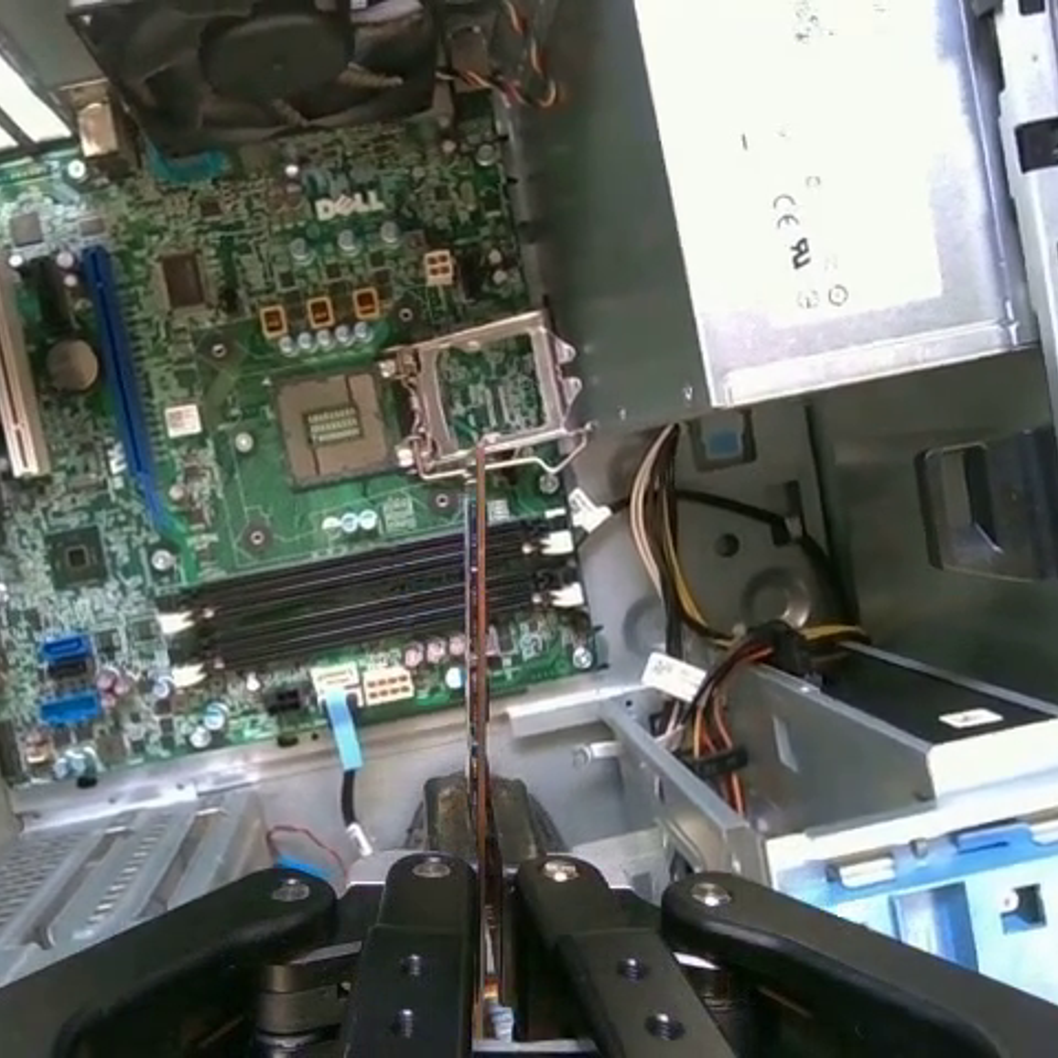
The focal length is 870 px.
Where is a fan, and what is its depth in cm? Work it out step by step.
Location: (210, 76)
Endpoints: (109, 78), (435, 78)
Apparent size = 435 − 109 = 326 px
Physical size ≈ 9.7 cm
Depth = focal length × physical size ÷ apparent size = 870 × 9.7 ÷ 326 = 25.9 cm
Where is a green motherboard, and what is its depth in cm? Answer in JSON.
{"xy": [221, 419], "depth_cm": 34.5}
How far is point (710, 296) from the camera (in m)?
0.207
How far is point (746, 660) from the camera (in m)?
0.318
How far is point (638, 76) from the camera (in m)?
0.209
